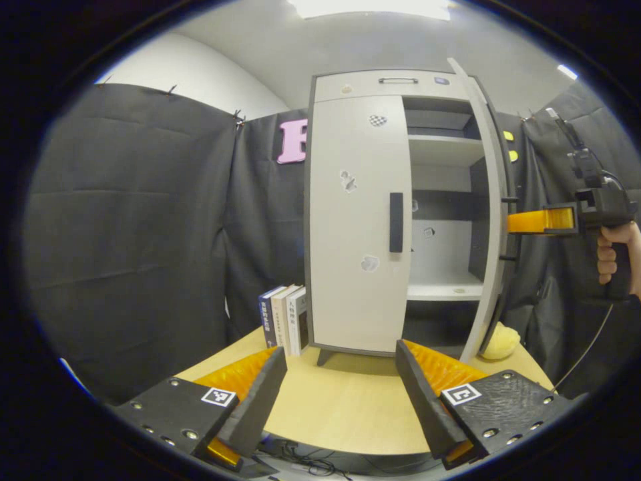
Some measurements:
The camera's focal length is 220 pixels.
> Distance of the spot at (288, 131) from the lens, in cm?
123.0
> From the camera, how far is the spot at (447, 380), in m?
0.082
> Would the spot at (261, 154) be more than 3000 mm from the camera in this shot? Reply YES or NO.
NO.
